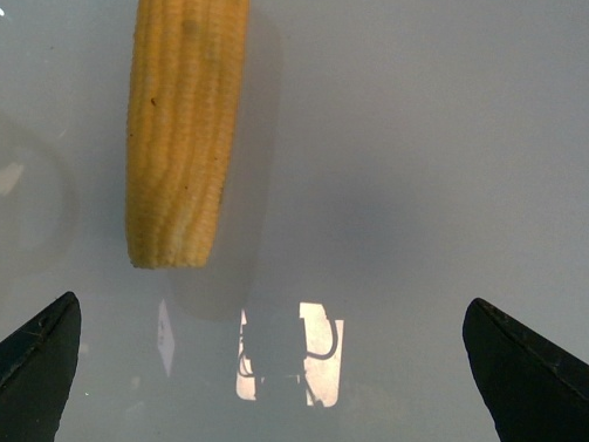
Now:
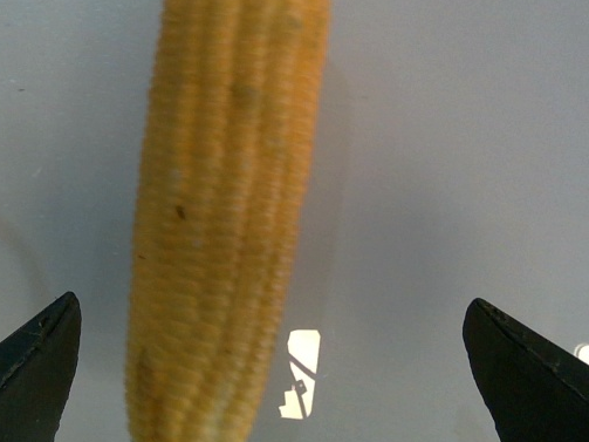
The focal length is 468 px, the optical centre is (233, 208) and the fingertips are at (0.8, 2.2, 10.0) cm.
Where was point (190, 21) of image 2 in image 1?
out of view
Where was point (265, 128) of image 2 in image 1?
[203, 47]
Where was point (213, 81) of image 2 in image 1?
[170, 19]
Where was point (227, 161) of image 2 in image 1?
[180, 67]
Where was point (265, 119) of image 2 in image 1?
[203, 41]
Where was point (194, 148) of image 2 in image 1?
[159, 61]
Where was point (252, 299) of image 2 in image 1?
[201, 155]
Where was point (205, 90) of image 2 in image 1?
[165, 26]
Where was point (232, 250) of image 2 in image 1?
[185, 123]
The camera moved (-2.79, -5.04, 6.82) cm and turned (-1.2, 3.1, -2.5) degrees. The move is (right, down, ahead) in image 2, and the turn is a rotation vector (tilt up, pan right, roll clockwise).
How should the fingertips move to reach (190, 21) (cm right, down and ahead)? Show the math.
In image 1: out of view, so can't triangulate
Depth ~ 12.3 cm
Right of the camera = (x - centre x) * depth / focal length = (190 - 233) * 12.3 / 468 = -1.1 cm
Down from the camera = (y - centre y) * depth / focal length = (21 - 208) * 12.3 / 468 = -4.9 cm
Offset = (right, down, depth) - fingertips = (-1.1, -4.9, 12.3) - (0.8, 2.2, 10.0) = (-1.9, -7.1, 2.3) cm
Would the fingertips close on that exact spot? no
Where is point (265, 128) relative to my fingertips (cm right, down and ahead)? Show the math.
In image 1: (203, 47)
Lens distortion: small
Without the rotation = (203, 47) rotated by (1.2, -3.1, 2.5) degrees = (185, 33)
Disparity in y = 33 - 128 = -95 px
Pixels from centre = 33 - 208 = -175 px
Depth = (focal length * move down - pixels from centre * move ahead) / disparity = (468 * (-5.04) - (-175) * 6.82) / (-95) = (-2358.72 - (-1193.5)) / (-95) = -1165.22 / (-95) = 12.3 cm
Right of the camera = (x - centre x) * depth / focal length = (265 - 233) * 12.3 / 468 = 0.8 cm
Down from the camera = (y - centre y) * depth / focal length = (128 - 208) * 12.3 / 468 = -2.1 cm
Offset = (right, down, depth) - fingertips = (0.8, -2.1, 12.3) - (0.8, 2.2, 10.0) = (0.0, -4.3, 2.3) cm
Would the fingertips close on that exact spot? no
